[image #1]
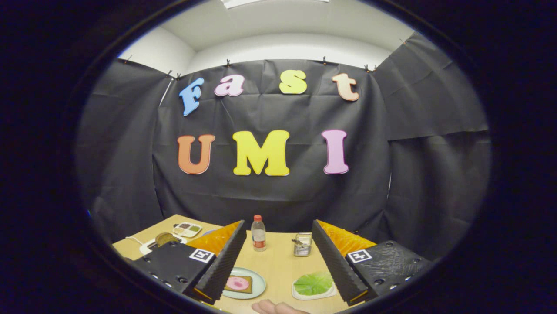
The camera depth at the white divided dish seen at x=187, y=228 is 56.7 centimetres.
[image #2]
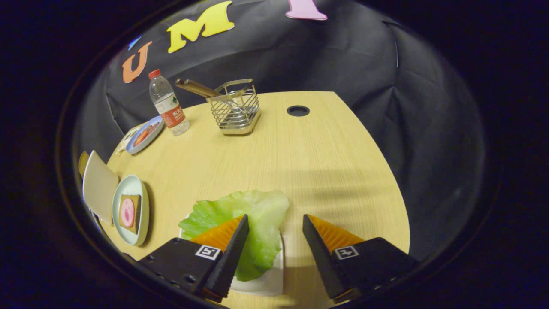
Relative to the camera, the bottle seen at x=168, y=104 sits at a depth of 23.6 centimetres.
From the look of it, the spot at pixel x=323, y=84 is 52.0 centimetres from the camera.
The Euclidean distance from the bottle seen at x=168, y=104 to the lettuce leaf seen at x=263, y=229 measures 37.2 centimetres.
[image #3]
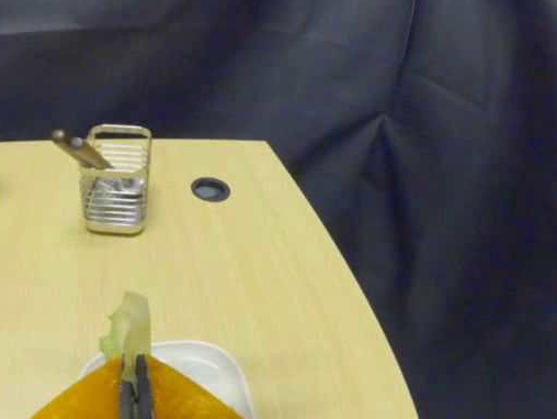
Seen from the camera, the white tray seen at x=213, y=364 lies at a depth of 28.3 centimetres.
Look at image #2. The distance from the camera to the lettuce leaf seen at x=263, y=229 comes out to 13.0 centimetres.
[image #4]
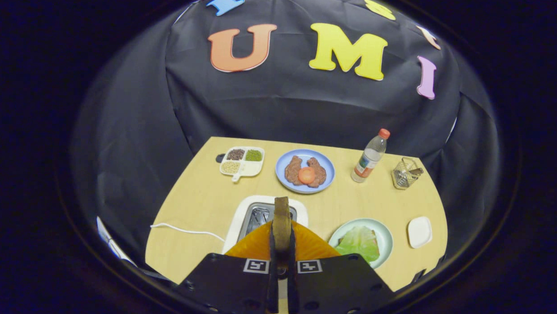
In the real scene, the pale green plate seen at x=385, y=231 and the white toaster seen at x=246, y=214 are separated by 38.8 centimetres, point to point.
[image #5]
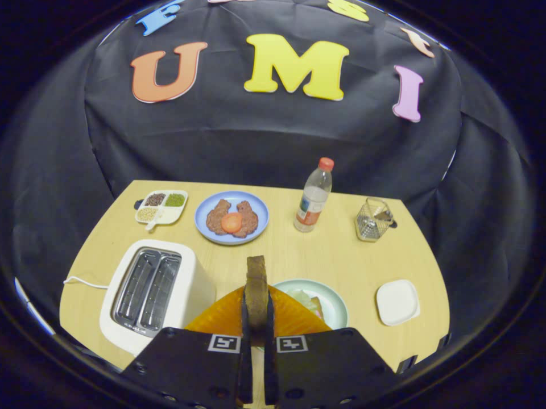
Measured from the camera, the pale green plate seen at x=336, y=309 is 30.7 centimetres away.
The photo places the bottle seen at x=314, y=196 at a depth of 42.1 centimetres.
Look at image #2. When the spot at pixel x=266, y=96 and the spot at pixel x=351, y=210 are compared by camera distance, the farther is the spot at pixel x=266, y=96.
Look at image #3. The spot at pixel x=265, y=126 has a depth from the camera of 80.9 centimetres.
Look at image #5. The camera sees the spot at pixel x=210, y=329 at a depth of 7.0 centimetres.
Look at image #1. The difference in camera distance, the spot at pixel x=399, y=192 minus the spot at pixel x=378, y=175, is -15.6 centimetres.
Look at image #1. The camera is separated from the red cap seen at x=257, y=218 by 50.7 centimetres.
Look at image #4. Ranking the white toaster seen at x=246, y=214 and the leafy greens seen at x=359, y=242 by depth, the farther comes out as the leafy greens.
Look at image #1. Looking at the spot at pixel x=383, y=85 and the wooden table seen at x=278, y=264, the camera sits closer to the wooden table seen at x=278, y=264.
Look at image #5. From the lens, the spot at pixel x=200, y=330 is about 6.7 centimetres away.
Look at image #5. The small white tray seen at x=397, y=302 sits 31.4 centimetres from the camera.
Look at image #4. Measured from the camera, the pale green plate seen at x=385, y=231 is 27.0 centimetres away.
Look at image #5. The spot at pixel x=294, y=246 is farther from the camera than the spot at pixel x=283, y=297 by 34.8 centimetres.
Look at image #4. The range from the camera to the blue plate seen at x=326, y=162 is 52.4 centimetres.
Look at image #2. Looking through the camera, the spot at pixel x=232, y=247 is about 7.7 centimetres away.
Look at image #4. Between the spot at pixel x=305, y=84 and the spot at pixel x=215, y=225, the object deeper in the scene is the spot at pixel x=305, y=84.
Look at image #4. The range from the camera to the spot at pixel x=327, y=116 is 65.3 centimetres.
